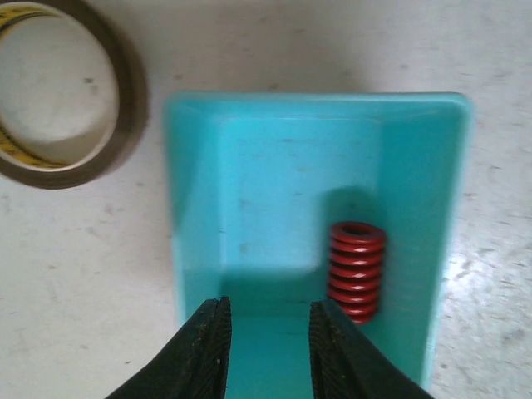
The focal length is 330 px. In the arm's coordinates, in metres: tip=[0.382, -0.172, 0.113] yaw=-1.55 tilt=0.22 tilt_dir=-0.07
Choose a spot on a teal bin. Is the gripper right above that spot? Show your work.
Teal bin: at (268, 169)
Where the gripper would land: (271, 222)
Gap right in the picture ≈ -0.001 m
Gap up in the picture ≈ 0.032 m
Picture right, in the arm's axes = (cos(yaw), sin(yaw)) = (cos(-1.55), sin(-1.55)) = (0.021, -1.000)
Picture up, in the arm's axes = (-sin(yaw), cos(yaw)) = (1.000, 0.021)
Move = gap right × picture right + gap up × picture up = -0.001 × (0.021, -1.000) + 0.032 × (1.000, 0.021) = (0.032, 0.002) m
Goal = tip + move = (0.382, -0.172) + (0.032, 0.002) = (0.414, -0.170) m
Length of the move = √(0.032² + 0.002²) = 0.032 m
Lined up (within 0.02 m)? 0.032 ≥ 0.02, so no
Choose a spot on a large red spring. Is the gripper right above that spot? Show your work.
Large red spring: at (357, 243)
Where the gripper would land: (271, 222)
Gap right in the picture ≈ 0.045 m
Gap up in the picture ≈ -0.004 m
Picture right, in the arm's axes = (cos(yaw), sin(yaw)) = (cos(-1.55), sin(-1.55)) = (0.021, -1.000)
Picture up, in the arm's axes = (-sin(yaw), cos(yaw)) = (1.000, 0.021)
Move = gap right × picture right + gap up × picture up = 0.045 × (0.021, -1.000) + (-0.004) × (1.000, 0.021) = (-0.003, -0.045) m
Goal = tip + move = (0.382, -0.172) + (-0.003, -0.045) = (0.379, -0.217) m
Length of the move = √((-0.003)² + (-0.045)²) = 0.045 m
Lined up (within 0.02 m)? 0.045 ≥ 0.02, so no
